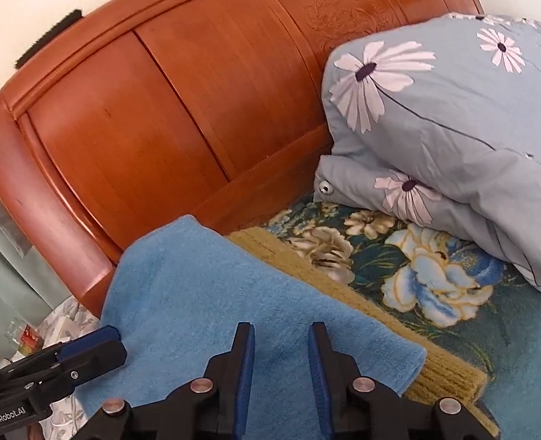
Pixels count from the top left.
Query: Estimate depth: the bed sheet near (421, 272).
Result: approx. 36.4 cm
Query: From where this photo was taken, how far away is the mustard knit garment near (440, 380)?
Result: approx. 9.0 cm
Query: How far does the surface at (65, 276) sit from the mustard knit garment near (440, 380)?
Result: approx. 61.8 cm
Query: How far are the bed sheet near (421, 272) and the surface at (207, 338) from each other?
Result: approx. 33.6 cm
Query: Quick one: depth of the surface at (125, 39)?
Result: approx. 42.0 cm
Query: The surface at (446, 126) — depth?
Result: approx. 34.8 cm
